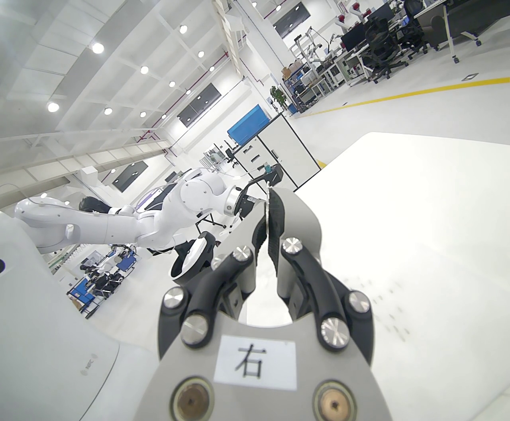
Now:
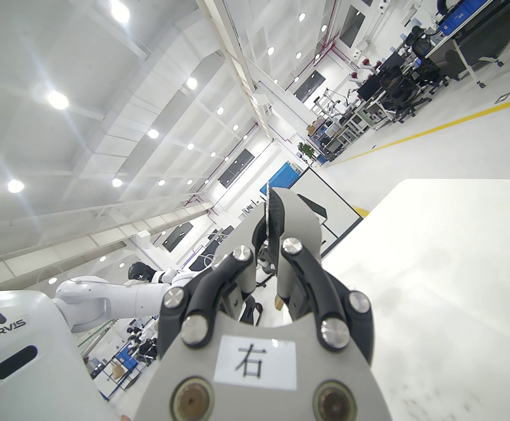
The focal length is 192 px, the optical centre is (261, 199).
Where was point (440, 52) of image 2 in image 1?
[429, 16]
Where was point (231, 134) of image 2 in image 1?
[195, 61]
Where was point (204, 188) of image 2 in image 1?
[161, 124]
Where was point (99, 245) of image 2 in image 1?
[37, 180]
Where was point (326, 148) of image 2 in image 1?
[298, 98]
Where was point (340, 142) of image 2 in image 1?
[314, 94]
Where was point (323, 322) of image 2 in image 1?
on the gripper
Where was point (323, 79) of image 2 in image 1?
[308, 15]
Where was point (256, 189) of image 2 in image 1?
[221, 131]
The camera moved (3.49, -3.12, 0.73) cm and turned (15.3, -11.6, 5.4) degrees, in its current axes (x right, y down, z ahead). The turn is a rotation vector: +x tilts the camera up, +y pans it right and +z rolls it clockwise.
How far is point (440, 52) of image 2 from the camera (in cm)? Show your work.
Same point in image 1: (429, 16)
Lens distortion: too large to triangulate
Estimated depth: about 266.7 cm
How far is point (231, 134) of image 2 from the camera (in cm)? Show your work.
Same point in image 1: (195, 61)
Lens distortion: small
With the camera's turn undone = (195, 61) rotated by (-15.3, 11.6, -5.4) degrees = (234, 136)
Shift in x = 234 - 231 = 3 px, too small to triangulate
Estimated depth: about 660.1 cm
